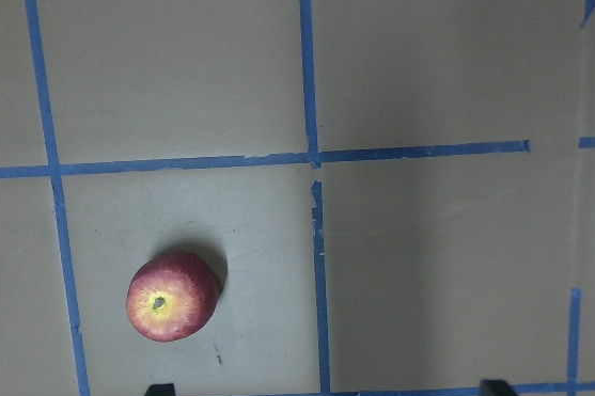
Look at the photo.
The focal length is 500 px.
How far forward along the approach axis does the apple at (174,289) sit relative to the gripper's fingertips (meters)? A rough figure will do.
Approx. 0.25 meters
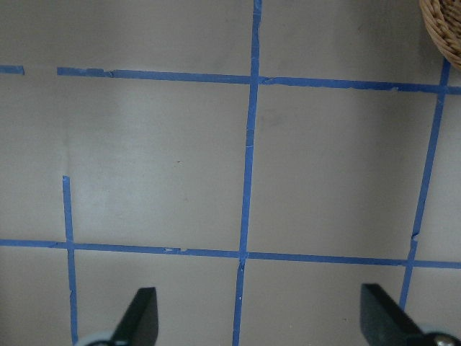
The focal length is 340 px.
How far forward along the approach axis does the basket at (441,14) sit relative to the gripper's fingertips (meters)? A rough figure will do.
Approx. 0.20 meters
